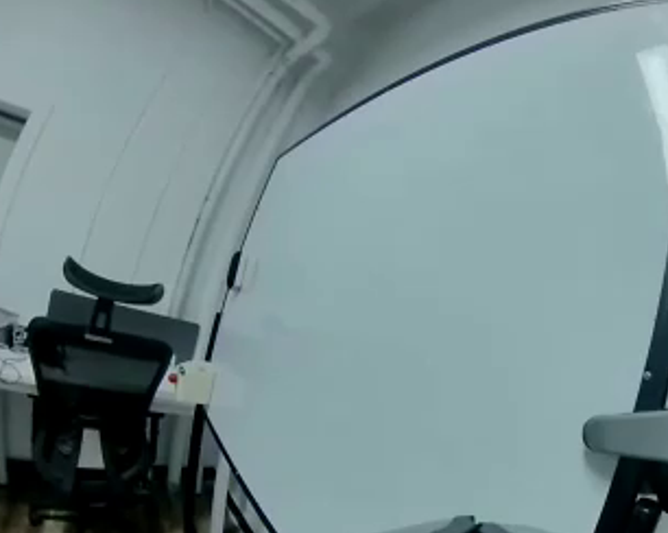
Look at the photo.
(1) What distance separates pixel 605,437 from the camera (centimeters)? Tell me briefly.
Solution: The estimated depth of pixel 605,437 from the camera is 14.3 centimeters.
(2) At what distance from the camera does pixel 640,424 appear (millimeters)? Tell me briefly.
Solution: The z-distance from the camera to pixel 640,424 is 124 millimeters.
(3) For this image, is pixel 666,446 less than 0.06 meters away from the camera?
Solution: no
